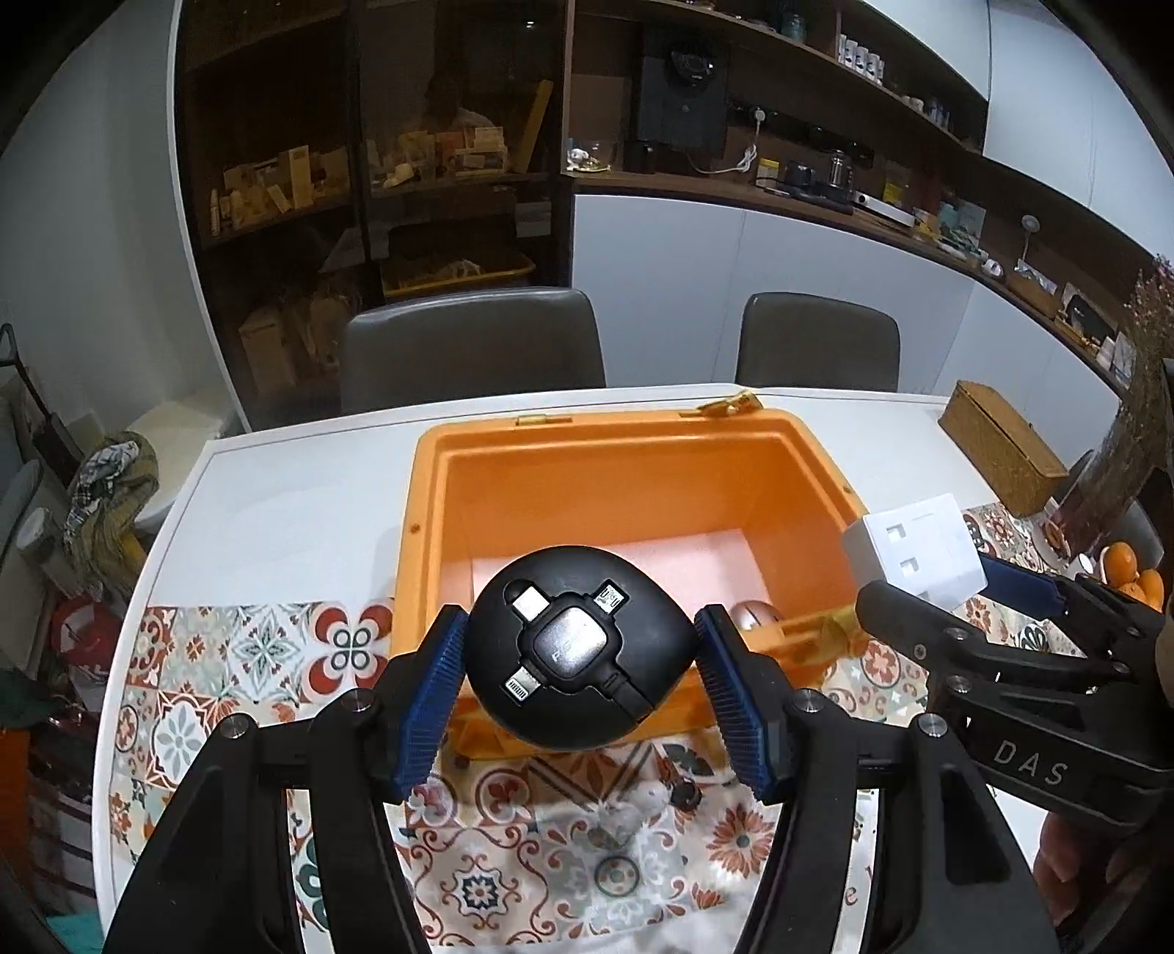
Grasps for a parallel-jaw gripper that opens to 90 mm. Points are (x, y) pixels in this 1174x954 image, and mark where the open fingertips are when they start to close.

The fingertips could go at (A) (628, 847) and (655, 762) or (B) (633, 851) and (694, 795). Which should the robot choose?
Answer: A

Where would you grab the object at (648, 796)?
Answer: [[622, 777], [658, 832]]

